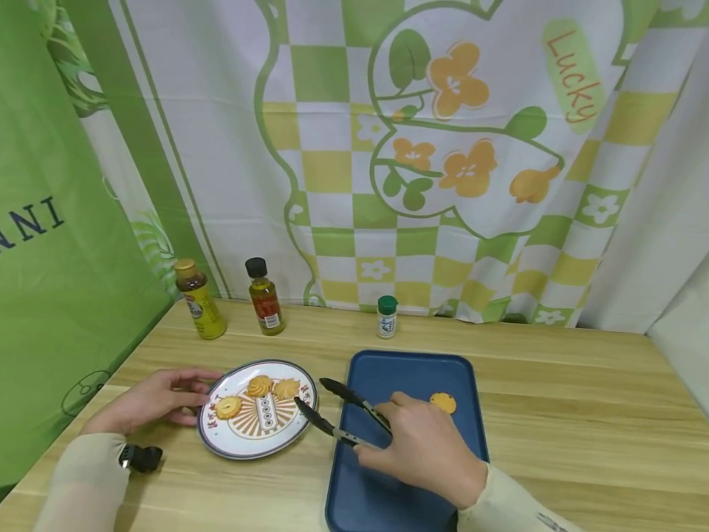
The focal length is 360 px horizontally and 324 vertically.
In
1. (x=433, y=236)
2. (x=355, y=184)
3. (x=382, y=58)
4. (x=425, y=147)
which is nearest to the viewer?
(x=382, y=58)

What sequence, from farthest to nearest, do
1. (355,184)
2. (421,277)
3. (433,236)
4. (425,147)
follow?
(421,277)
(433,236)
(355,184)
(425,147)

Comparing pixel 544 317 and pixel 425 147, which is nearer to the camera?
pixel 425 147

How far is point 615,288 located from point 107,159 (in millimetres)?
934

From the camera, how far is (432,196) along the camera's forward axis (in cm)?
54.9

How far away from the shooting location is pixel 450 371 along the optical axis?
2.048ft

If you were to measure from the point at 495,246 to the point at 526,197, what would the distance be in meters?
0.111

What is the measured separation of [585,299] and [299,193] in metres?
0.579

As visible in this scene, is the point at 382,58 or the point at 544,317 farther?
the point at 544,317

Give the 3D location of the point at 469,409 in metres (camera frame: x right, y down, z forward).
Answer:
(0.187, 0.258, 0.565)

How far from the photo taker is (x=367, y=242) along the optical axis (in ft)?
2.054

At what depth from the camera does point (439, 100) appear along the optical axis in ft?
1.469

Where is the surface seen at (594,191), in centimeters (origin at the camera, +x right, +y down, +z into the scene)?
(35.9, -12.3, 50.2)

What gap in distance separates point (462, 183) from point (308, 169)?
0.776 ft

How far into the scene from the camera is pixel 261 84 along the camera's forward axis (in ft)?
1.562

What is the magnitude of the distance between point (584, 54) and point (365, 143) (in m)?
0.290

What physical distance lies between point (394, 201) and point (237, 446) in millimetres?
468

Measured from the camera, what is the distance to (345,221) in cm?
59.7

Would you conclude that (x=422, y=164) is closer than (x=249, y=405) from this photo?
Yes

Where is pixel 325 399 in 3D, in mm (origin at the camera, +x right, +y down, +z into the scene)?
(-47, 244, 597)

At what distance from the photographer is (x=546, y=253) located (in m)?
0.626

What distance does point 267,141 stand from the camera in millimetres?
526

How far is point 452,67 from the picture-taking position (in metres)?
0.420
